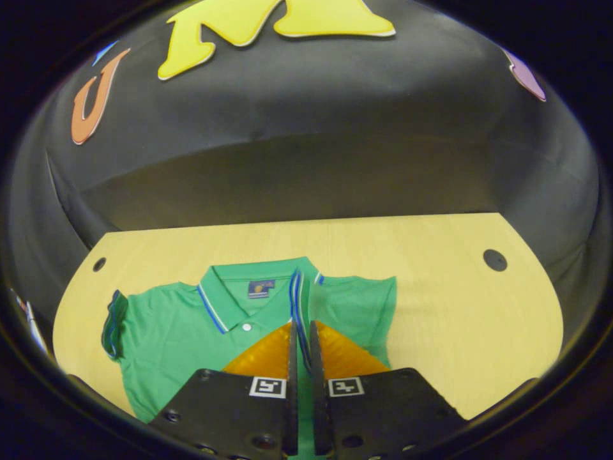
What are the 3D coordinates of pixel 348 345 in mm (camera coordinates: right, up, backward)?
(25, -76, -103)

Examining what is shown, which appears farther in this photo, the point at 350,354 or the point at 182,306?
the point at 182,306

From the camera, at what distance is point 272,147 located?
1.002 ft

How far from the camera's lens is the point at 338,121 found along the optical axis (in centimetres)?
27.1

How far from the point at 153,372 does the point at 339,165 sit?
0.456 metres

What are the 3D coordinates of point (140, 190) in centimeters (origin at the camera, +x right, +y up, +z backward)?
(-36.4, 11.3, -34.9)

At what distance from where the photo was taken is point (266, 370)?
75 millimetres

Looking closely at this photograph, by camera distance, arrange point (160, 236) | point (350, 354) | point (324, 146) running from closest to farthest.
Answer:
point (350, 354) → point (324, 146) → point (160, 236)

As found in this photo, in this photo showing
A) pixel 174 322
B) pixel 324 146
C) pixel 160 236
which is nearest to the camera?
pixel 174 322

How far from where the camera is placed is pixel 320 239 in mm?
353

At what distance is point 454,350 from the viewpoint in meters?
0.165

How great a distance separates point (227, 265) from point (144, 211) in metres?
0.297

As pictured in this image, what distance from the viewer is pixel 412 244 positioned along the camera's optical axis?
0.323 m

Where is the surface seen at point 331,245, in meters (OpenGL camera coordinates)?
(0.040, -0.027, -0.341)

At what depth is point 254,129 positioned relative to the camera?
0.924 ft

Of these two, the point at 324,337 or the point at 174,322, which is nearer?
the point at 324,337

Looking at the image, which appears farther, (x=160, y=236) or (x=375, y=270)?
(x=160, y=236)

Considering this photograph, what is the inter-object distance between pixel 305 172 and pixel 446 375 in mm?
387

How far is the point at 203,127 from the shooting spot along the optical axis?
0.273 meters

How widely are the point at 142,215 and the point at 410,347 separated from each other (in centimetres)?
60.6

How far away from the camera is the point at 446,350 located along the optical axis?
0.168 meters

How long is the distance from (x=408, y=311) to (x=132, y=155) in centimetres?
56.8

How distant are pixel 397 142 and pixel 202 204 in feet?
1.232
